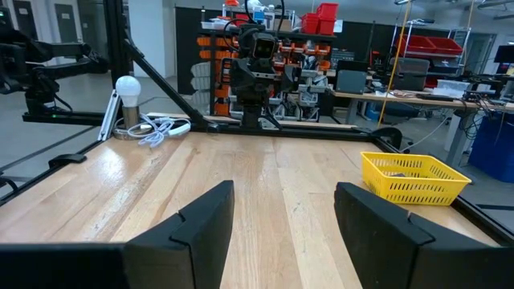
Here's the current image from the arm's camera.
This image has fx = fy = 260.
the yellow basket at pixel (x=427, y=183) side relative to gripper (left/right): right
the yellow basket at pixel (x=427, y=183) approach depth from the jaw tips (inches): 11
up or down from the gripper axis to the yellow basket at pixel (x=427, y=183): down
